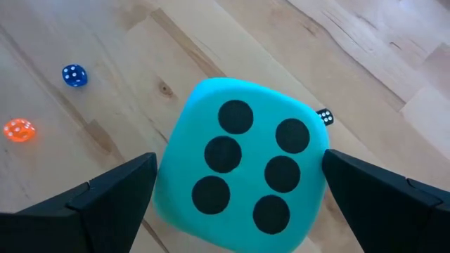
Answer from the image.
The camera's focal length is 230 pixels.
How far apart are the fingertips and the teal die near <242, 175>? 0.3 in
